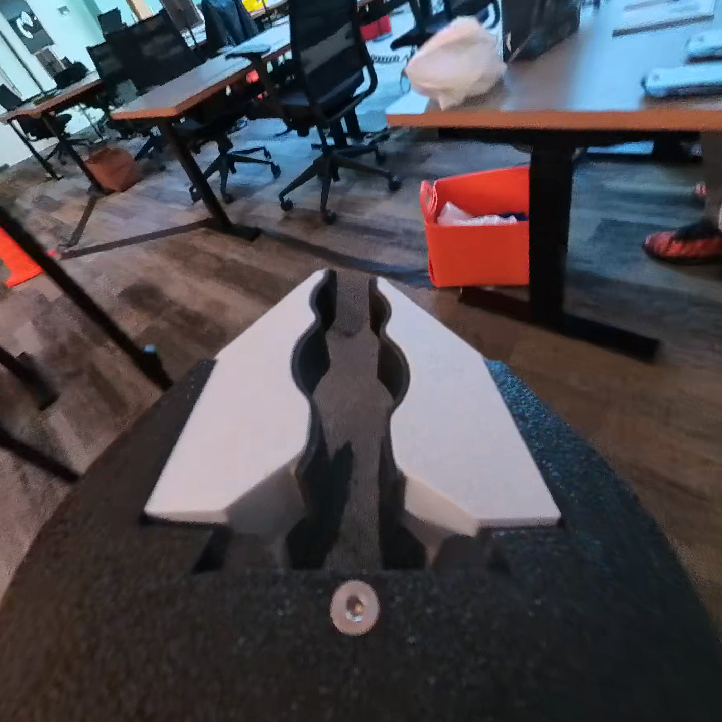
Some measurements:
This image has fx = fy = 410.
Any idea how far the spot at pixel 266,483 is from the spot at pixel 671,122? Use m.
0.854m

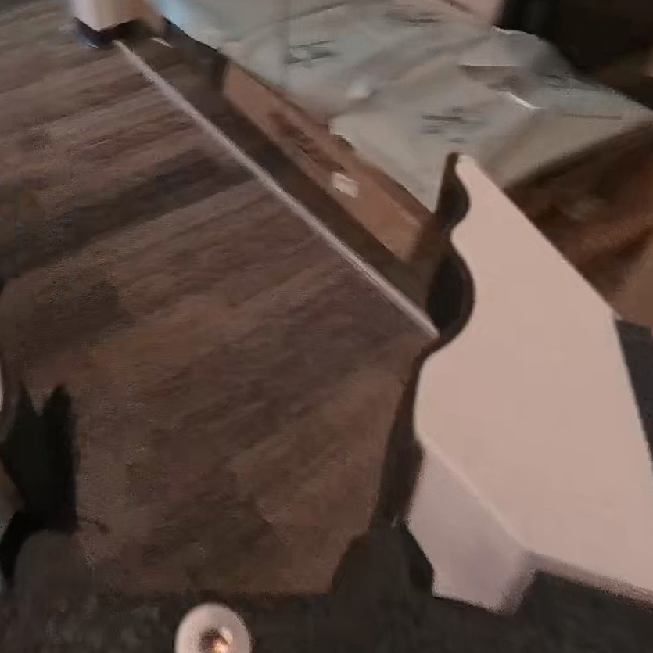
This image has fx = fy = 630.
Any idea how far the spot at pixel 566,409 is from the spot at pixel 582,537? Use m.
0.016m

